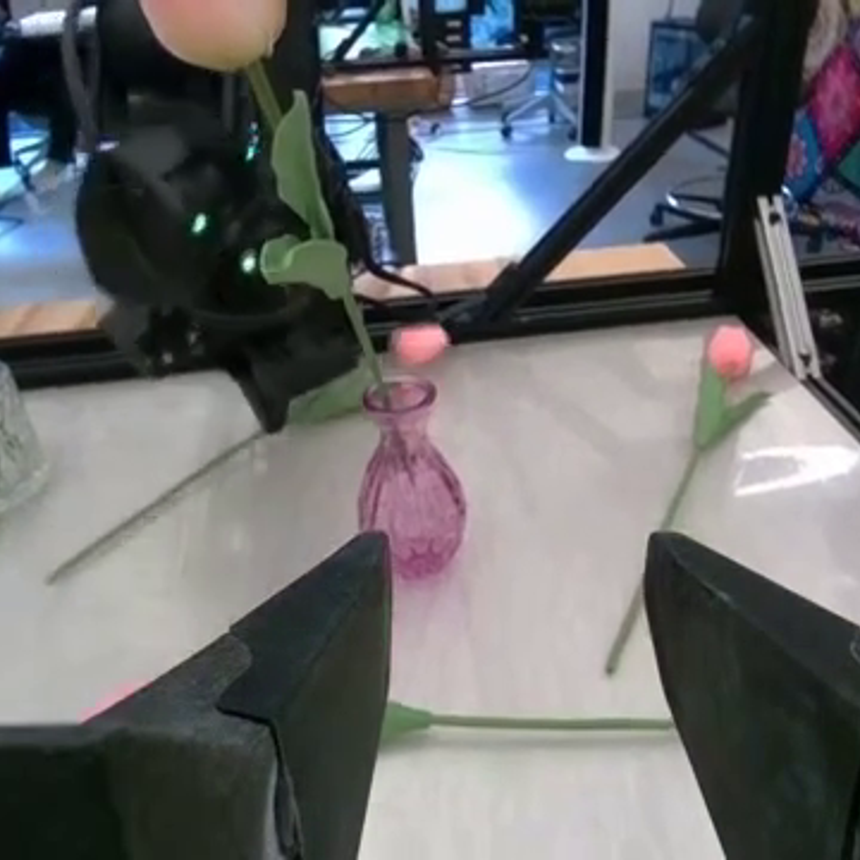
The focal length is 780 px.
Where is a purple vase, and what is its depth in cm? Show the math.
Position in the image: (409, 488)
Endpoints: (412, 381), (412, 576)
Apparent span = 576 - 381 = 195 px
Actual span ≈ 10.6 cm
Distance = focal length · actual span / apparent span = 780 · 10.6 / 195 = 42.4 cm
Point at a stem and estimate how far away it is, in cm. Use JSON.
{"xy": [521, 725], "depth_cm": 35.1}
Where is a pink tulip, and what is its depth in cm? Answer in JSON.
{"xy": [729, 354], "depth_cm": 57.5}
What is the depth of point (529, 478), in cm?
50.4
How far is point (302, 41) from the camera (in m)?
0.545
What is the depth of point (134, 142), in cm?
36.0
